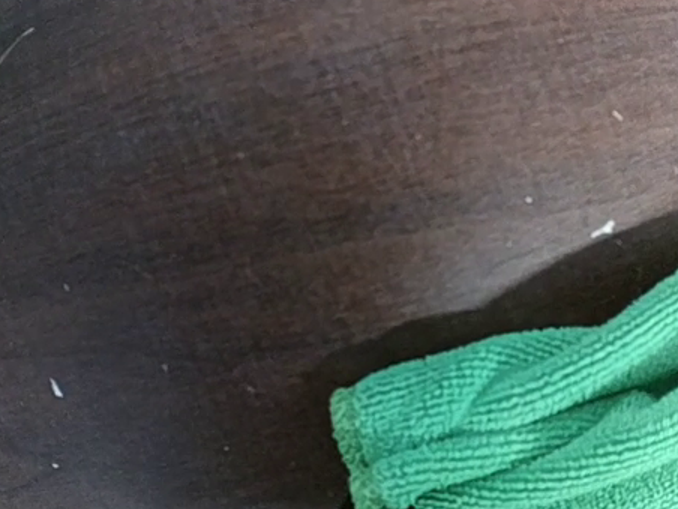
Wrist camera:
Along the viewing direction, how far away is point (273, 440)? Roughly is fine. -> 10 centimeters
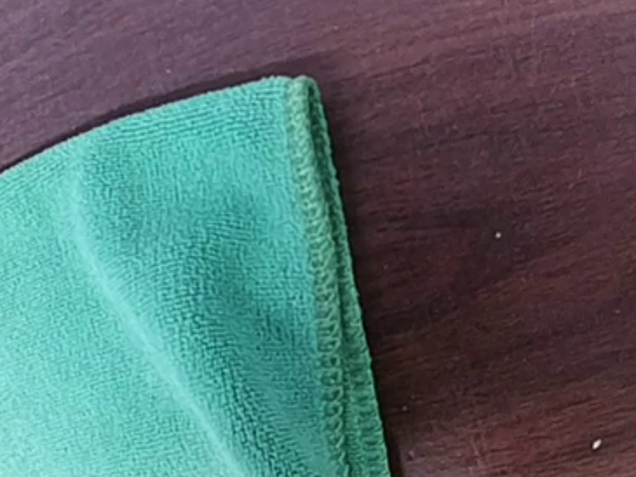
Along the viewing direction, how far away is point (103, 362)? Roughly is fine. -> 14 centimeters
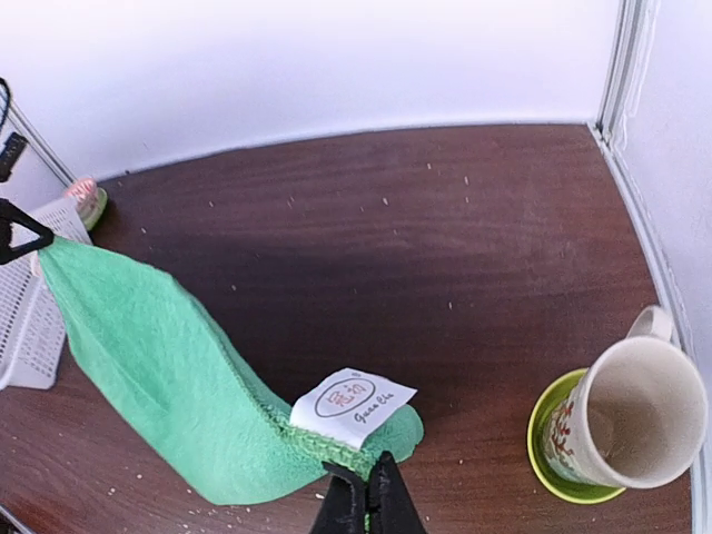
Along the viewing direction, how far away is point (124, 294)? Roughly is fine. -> 27 centimeters
